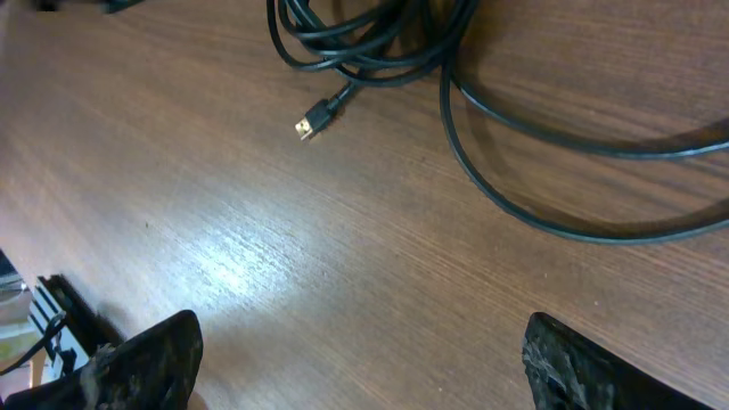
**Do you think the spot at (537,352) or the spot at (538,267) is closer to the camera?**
The spot at (537,352) is the nearer one.

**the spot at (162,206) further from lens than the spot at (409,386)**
Yep.

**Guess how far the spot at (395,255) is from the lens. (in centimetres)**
Roughly 23.3 centimetres from the viewpoint.

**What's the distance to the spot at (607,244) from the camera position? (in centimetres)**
Maybe 17.5 centimetres.

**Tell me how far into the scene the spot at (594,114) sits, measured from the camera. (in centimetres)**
18.0 centimetres or so.

